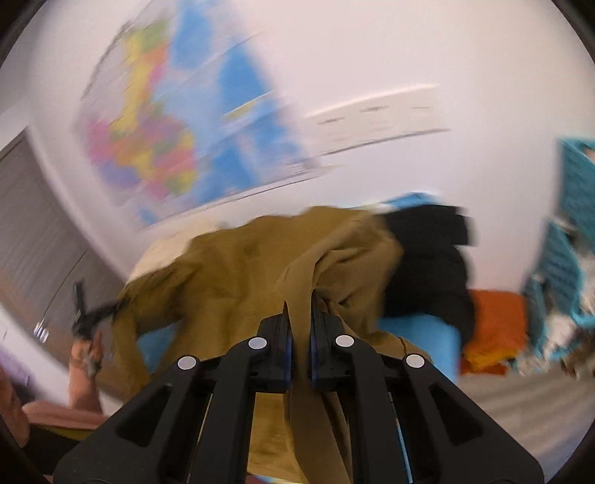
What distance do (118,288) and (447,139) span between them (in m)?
1.994

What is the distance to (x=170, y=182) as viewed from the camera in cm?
60.8

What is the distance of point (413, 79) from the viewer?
11.19 inches

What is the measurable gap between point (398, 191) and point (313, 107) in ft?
0.794

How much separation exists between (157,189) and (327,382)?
77.6 cm

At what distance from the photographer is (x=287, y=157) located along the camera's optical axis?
478 mm

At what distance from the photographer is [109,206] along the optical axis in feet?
2.608

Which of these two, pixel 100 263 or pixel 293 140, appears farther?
pixel 100 263

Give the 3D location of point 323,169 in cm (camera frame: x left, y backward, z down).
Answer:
(-5.8, -47.4, -16.0)

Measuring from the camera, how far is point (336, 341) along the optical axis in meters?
0.077

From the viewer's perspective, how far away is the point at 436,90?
0.930ft

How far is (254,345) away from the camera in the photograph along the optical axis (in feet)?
0.249

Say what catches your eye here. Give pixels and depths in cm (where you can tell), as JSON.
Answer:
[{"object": "teal basket", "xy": [576, 186]}, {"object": "coloured map", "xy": [167, 130], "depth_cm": 48.6}, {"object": "orange cloth", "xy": [498, 335]}, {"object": "black garment", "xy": [428, 261]}]

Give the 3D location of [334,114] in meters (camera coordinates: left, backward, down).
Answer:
(-0.074, -0.386, -0.247)

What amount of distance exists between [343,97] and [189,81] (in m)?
0.345

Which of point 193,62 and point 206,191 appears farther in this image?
point 206,191

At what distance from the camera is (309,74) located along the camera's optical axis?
34.4 centimetres

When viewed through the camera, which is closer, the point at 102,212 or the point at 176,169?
the point at 176,169
